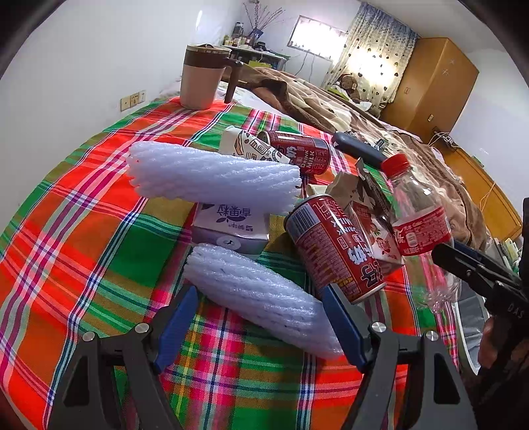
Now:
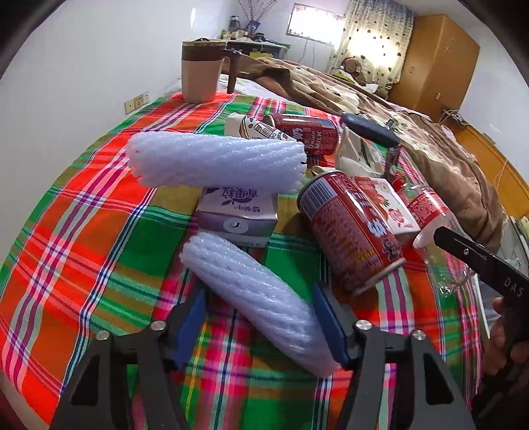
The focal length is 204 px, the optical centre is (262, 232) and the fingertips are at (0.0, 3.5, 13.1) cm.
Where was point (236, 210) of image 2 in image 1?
[230, 228]
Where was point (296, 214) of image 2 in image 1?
[283, 233]
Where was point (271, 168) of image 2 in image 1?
[268, 190]
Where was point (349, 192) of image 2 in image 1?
[335, 217]
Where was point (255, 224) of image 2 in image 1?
[247, 242]
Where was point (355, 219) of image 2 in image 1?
[336, 246]
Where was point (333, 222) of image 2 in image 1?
[315, 248]
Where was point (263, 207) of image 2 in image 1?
[255, 226]
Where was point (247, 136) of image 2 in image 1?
[242, 151]
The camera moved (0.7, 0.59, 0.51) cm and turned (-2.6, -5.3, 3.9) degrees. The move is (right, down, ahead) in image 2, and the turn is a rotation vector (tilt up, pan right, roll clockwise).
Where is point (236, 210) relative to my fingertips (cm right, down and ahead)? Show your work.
Match in image 1: (230, 228)
Lens distortion: small
Without the rotation = (230, 228) rotated by (2.6, 5.3, -3.9) degrees = (249, 220)
Parallax in x = 249 − 236 = 13 px
Pixels from centre = 249 − 262 = -13 px
Depth = (focal length × move right − pixels from centre × move ahead) ÷ parallax = (204 × 0.7 − (-13) × 0.51) ÷ 13 = (142.8 − (-6.63)) ÷ 13 = 149.43 ÷ 13 = 11.5 cm
Right of the camera = (x − centre x) × depth ÷ focal length = (236 − 262) × 11.5 ÷ 204 = -1.5 cm
Down from the camera = (y − centre y) × depth ÷ focal length = (210 − 232) × 11.5 ÷ 204 = -1.2 cm
From the fingertips = (right, down, depth) − fingertips = (-1.5, -1.2, 11.5) − (0.0, 3.5, 13.1) = (-1.5, -4.7, -1.6) cm
Is that point where the fingertips would close? no
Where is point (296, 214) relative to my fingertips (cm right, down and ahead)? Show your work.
Match in image 1: (283, 233)
Lens distortion: small
Without the rotation = (283, 233) rotated by (2.6, 5.3, -3.9) degrees = (302, 222)
Parallax in y = 222 − 214 = 8 px, too small to triangulate
Depth ≈ 17.5 cm
Right of the camera = (x − centre x) × depth ÷ focal length = (296 − 262) × 17.5 ÷ 204 = 2.9 cm
Down from the camera = (y − centre y) × depth ÷ focal length = (214 − 232) × 17.5 ÷ 204 = -1.5 cm
From the fingertips = (right, down, depth) − fingertips = (2.9, -1.5, 17.5) − (0.0, 3.5, 13.1) = (2.9, -5.0, 4.4) cm
Is that point where the fingertips would close? no
